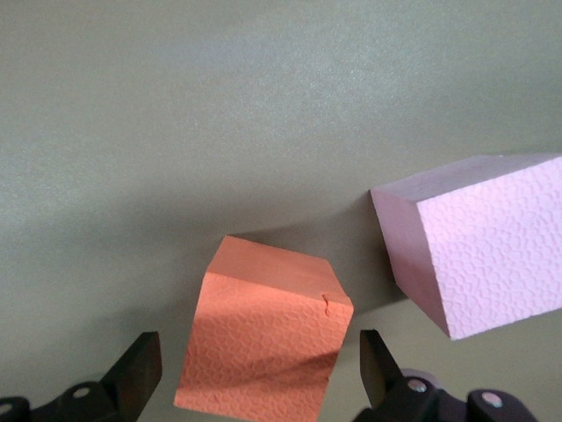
Q: Scanning the gripper right-to-left across the camera view, does it line up with the pink block @ (471, 226) before or after crossing where it is now?
[A] before
[B] after
A: A
Q: If the wrist camera were aimed at the pink block @ (471, 226), which way should it pan to aim at the orange block @ (274, 312), left or right?
[A] left
[B] right
A: A
